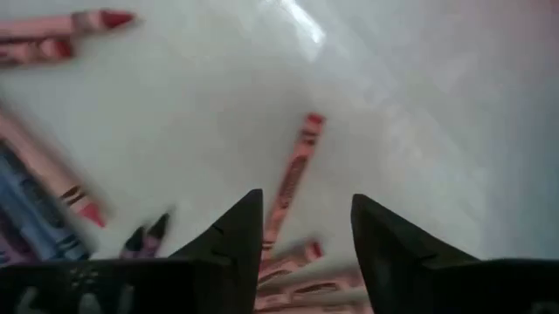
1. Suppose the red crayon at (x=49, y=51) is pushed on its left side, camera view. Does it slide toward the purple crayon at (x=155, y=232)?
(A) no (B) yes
(B)
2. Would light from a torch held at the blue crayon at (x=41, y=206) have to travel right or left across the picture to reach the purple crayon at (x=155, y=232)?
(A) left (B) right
(B)
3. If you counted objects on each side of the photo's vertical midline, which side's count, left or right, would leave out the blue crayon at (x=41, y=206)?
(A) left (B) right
(B)
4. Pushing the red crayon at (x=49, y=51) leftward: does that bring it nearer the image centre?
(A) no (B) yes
(A)
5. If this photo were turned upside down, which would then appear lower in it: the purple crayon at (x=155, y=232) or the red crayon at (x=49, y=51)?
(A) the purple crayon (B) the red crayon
(B)
